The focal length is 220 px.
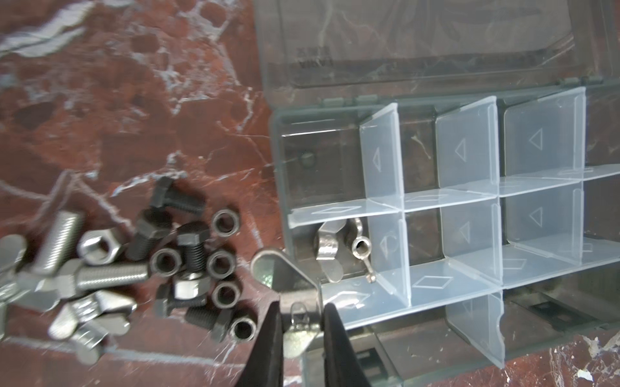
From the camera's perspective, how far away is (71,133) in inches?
6.20

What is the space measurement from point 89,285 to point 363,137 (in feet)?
0.741

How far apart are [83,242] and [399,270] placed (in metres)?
0.222

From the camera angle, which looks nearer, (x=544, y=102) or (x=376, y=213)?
(x=376, y=213)

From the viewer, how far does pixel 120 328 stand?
0.158 m

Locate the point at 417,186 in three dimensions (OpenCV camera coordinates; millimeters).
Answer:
(101, -5, 202)

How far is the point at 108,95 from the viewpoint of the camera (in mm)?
159

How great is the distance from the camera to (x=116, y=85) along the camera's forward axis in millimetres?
160

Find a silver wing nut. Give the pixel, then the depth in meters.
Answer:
[299,334], 0.085 meters

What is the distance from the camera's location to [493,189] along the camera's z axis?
152 mm

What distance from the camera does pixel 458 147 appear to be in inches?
7.02

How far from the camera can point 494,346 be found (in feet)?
0.546

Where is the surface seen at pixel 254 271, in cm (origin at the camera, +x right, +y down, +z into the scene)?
(-2.3, 3.1, 9.1)

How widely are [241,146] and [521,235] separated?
273 millimetres

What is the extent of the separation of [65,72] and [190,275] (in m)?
0.162

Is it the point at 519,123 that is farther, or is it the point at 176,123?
the point at 519,123

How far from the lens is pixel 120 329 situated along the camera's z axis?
0.159m

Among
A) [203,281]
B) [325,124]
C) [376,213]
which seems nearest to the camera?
[376,213]
